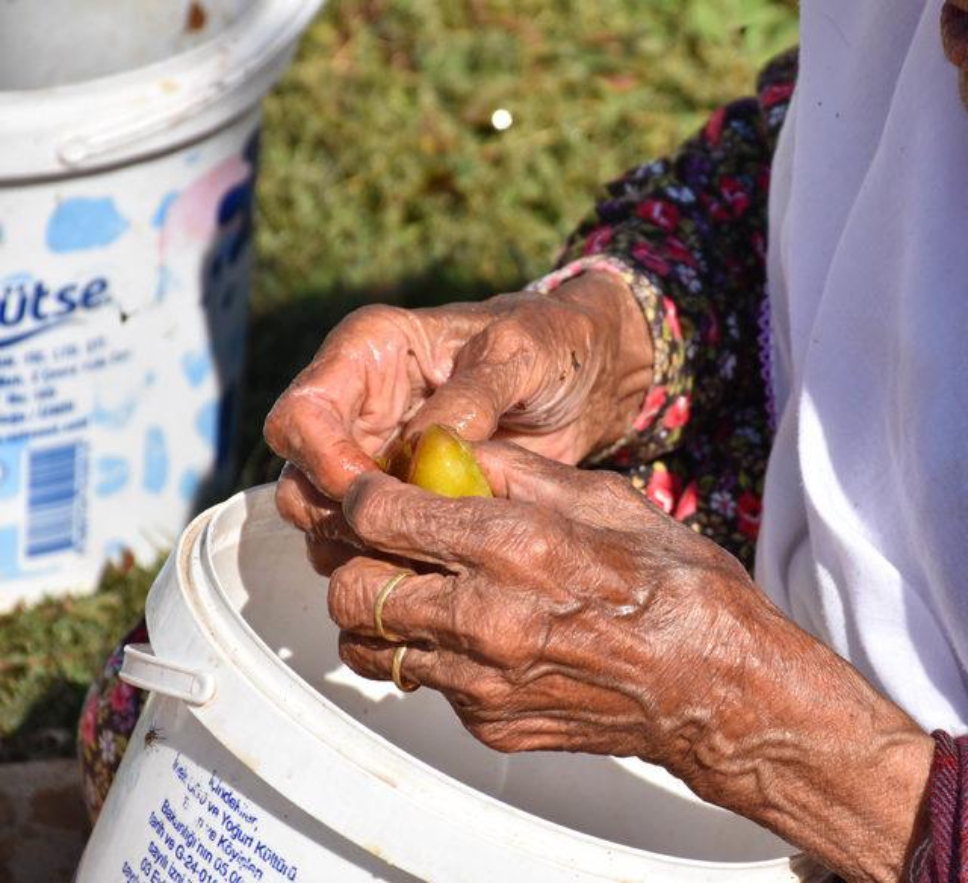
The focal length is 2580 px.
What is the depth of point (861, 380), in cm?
97.1
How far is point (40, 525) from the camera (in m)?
1.27
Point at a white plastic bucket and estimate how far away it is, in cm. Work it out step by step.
Location: (356, 753)
Endpoints: (126, 675), (785, 880)
Size in pixels = √((785 − 126)² + (880 − 675)²) = 690 px
Real size ≈ 23.2 cm
Depth = focal length × real size / size in pixels = 2580 × 23.2 / 690 = 86.7 cm
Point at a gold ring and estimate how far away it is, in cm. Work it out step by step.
Location: (383, 601)
Endpoints: (381, 637), (398, 570)
Size in pixels = √((398 − 381)² + (637 − 570)²) = 69 px
Real size ≈ 2.2 cm
Depth = focal length × real size / size in pixels = 2580 × 2.2 / 69 = 82.3 cm
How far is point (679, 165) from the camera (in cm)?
114.9
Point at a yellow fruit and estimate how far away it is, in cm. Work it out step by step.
Location: (439, 464)
Endpoints: (390, 452), (486, 480)
Size in pixels = √((486 − 390)² + (480 − 452)²) = 100 px
Real size ≈ 3.3 cm
Depth = focal length × real size / size in pixels = 2580 × 3.3 / 100 = 85.1 cm
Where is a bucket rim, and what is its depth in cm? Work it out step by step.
Location: (366, 738)
Endpoints: (176, 570), (793, 879)
Size in pixels = √((793 − 176)² + (879 − 570)²) = 690 px
Real size ≈ 22.7 cm
Depth = focal length × real size / size in pixels = 2580 × 22.7 / 690 = 84.9 cm
